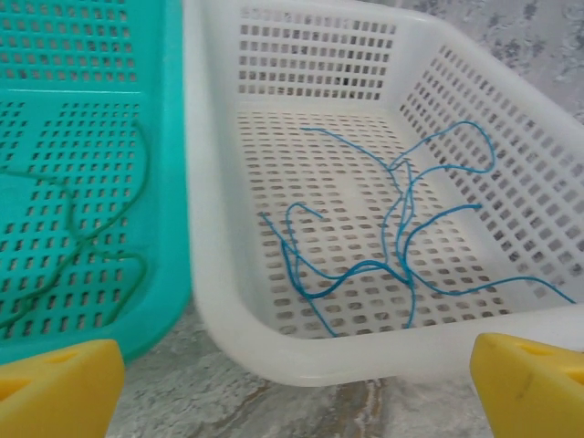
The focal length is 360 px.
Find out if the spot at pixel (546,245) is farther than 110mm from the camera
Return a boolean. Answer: True
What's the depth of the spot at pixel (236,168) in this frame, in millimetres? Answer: 301mm.
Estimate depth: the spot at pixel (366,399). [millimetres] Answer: 205mm.
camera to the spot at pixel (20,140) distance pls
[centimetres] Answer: 30cm.
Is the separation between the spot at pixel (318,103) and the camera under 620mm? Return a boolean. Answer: True
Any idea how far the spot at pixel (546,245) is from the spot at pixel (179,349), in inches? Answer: 10in.
